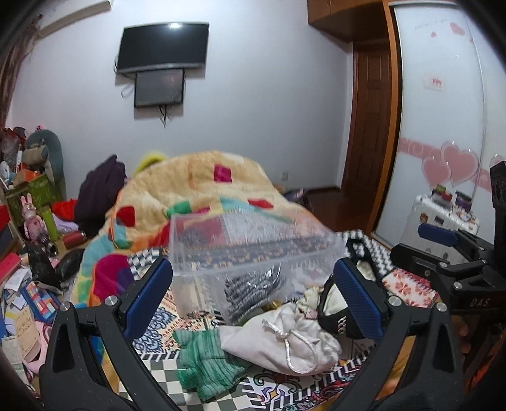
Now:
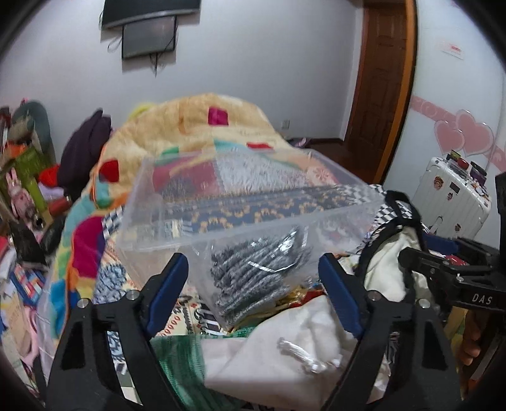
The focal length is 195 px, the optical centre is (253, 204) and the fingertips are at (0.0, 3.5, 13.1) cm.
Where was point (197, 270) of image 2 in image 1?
[215, 291]
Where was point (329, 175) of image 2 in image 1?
[317, 226]
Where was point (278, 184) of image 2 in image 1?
[272, 236]
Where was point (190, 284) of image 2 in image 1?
[207, 303]
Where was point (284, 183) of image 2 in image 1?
[277, 235]
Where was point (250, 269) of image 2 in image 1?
[248, 288]
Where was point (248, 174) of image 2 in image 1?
[248, 228]
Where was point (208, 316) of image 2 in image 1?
[220, 323]
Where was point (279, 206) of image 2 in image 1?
[271, 253]
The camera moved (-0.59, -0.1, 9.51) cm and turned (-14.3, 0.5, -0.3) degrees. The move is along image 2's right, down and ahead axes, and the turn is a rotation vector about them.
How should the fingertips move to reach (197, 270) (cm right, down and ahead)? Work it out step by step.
In image 1: (215, 291)
Lens distortion: too large to triangulate
Estimated depth ≈ 13.5 cm
Right of the camera ≈ -4.2 cm
Down from the camera ≈ 4.9 cm
Offset = (right, down, depth) − fingertips = (-4.2, 4.9, 13.5) − (0.0, 3.5, 13.1) = (-4.2, 1.4, 0.4) cm
Between the fingers? maybe
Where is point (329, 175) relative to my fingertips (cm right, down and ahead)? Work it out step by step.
In image 1: (317, 226)
Lens distortion: too large to triangulate
Estimated depth ≈ 27.0 cm
Right of the camera ≈ 11.1 cm
Down from the camera ≈ -4.2 cm
Offset = (right, down, depth) − fingertips = (11.1, -4.2, 27.0) − (0.0, 3.5, 13.1) = (11.1, -7.7, 13.9) cm
Between the fingers? no
